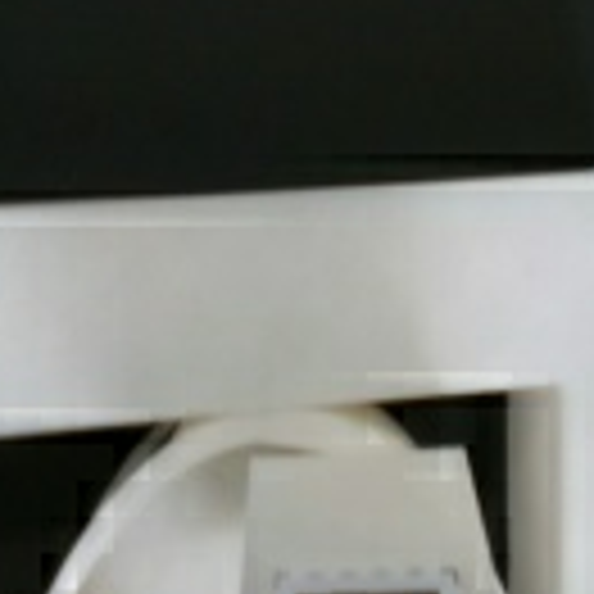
Could you estimate how far the point at column 451, row 210 is from the camera?
a. 7 centimetres b. 12 centimetres c. 4 centimetres
b
Could you estimate how far the point at column 555, row 451 is from the camera?
a. 27 centimetres b. 55 centimetres c. 13 centimetres
c
Could you estimate how far the point at column 306, row 147 is from the camera?
a. 10 centimetres b. 15 centimetres c. 7 centimetres
b
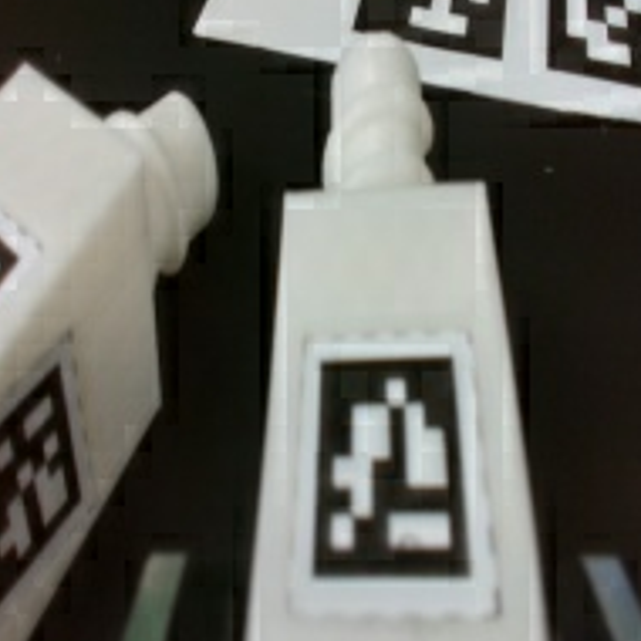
Could you estimate how far the marker board at column 470, row 15 is from the camera?
a. 17 centimetres b. 41 centimetres c. 27 centimetres d. 11 centimetres
a
Could you estimate how far the point at column 632, row 514 is from the camera?
a. 15 centimetres b. 10 centimetres
b
Could you estimate how far the point at column 92, row 72 is from the camera?
a. 34 centimetres b. 64 centimetres c. 124 centimetres d. 17 centimetres
d
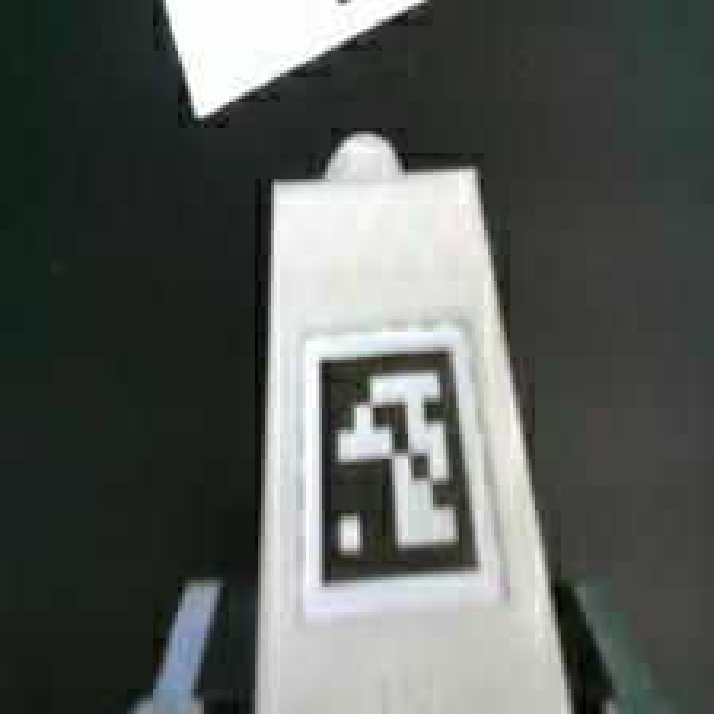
Could you estimate how far the point at column 559, row 49 is from the camera?
a. 3 centimetres b. 5 centimetres c. 16 centimetres d. 9 centimetres
c
Could you estimate how far the point at column 113, row 33 is from the camera?
a. 30 centimetres b. 16 centimetres
b
Could you estimate how far the leg at column 390, row 415 is from the camera?
a. 9 centimetres b. 13 centimetres c. 6 centimetres
c
